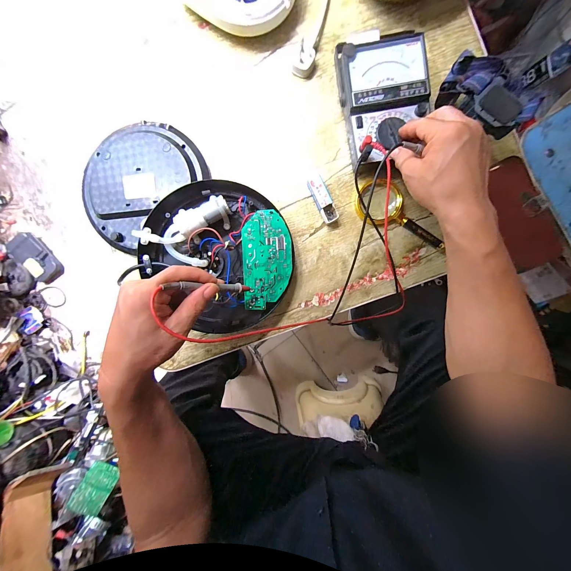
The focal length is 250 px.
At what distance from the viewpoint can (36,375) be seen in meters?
0.818

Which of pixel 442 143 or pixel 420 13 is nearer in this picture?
pixel 442 143

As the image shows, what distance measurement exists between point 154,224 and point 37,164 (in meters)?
0.997

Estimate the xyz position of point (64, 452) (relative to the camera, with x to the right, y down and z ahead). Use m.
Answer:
(-0.757, 0.573, 0.839)

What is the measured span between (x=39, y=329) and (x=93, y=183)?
2.712ft

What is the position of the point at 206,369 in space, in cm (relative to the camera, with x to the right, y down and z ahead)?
(-18.4, 19.5, 57.1)

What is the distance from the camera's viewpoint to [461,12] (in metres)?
0.374

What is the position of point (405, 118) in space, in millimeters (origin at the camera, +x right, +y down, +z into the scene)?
(171, -237, 349)

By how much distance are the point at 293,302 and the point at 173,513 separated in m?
0.308

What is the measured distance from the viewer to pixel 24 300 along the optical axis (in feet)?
2.940

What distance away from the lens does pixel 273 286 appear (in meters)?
0.364

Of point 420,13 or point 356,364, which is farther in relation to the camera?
point 356,364

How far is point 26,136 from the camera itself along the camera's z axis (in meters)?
0.933

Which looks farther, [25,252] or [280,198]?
[25,252]

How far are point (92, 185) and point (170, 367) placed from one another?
32.4 centimetres

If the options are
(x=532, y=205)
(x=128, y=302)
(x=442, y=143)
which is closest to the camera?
(x=128, y=302)

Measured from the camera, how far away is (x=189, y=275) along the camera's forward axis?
26.3 cm

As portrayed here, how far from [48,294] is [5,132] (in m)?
0.618

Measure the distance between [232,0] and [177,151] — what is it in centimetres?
23.9

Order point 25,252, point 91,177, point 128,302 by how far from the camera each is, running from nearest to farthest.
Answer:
1. point 128,302
2. point 91,177
3. point 25,252

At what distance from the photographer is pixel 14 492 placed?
0.708 metres

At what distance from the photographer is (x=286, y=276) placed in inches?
14.13

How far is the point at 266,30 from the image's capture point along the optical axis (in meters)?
0.380
